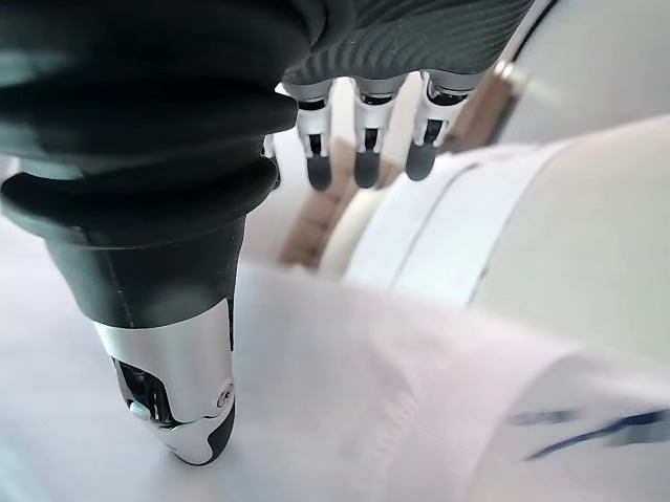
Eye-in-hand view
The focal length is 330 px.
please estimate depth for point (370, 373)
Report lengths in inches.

About 3.9 in from the camera.

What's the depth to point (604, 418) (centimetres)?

It's 10.2 cm away.

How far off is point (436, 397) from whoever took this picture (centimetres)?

Close to 9.1 cm.

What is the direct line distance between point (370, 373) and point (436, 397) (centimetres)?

I get 1.9 cm.

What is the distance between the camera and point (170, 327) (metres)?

It's roughly 0.080 m from the lens.

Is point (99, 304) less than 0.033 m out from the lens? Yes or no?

no

